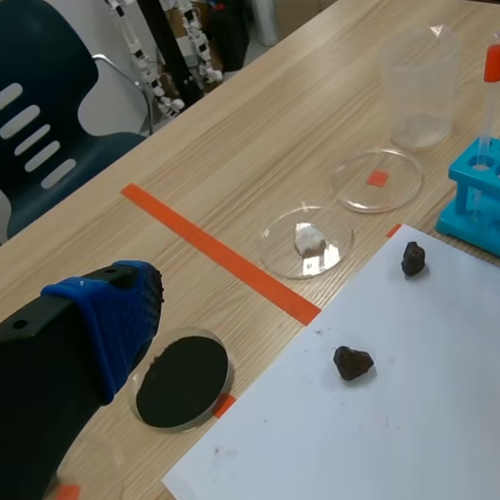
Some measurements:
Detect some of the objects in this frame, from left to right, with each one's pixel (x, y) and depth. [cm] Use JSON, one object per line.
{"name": "black round disc", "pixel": [187, 378], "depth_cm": 36.5}
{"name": "orange tape strip", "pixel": [226, 401], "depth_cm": 34.9}
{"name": "orange tape strip", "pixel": [295, 305], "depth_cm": 39.0}
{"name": "clear petri dish", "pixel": [305, 241], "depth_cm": 41.7}
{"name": "white cotton piece", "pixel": [309, 242], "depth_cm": 41.6}
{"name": "dark brown rock", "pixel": [352, 364], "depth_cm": 32.6}
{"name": "clear petri dish", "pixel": [385, 179], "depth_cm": 46.0}
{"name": "dark brown rock", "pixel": [413, 256], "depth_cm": 36.9}
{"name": "clear plastic cup", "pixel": [419, 66], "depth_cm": 46.0}

